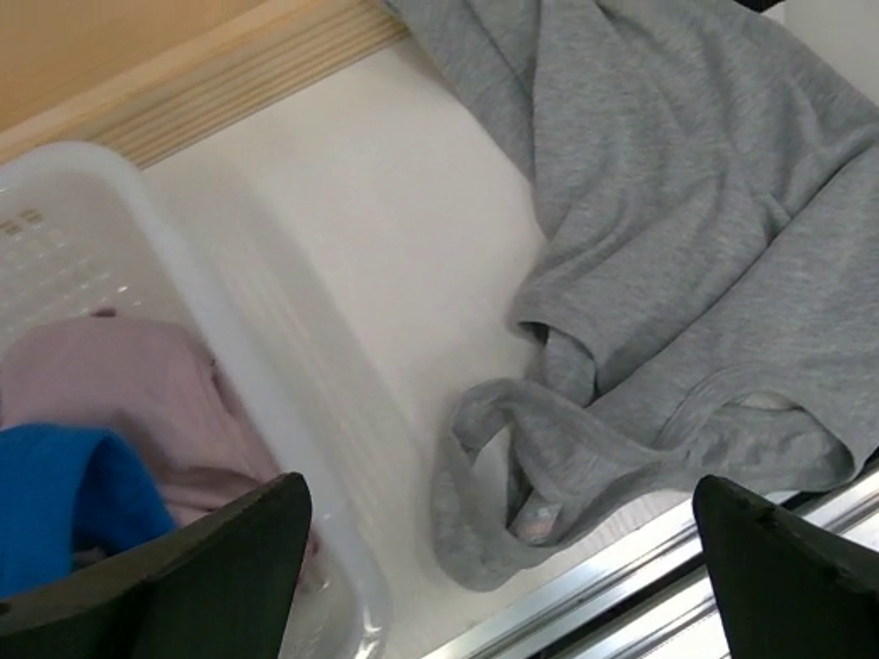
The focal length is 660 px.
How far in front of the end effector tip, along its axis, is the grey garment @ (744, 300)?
0.194 m

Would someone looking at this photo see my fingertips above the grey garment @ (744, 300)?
no

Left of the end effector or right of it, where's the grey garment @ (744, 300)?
right

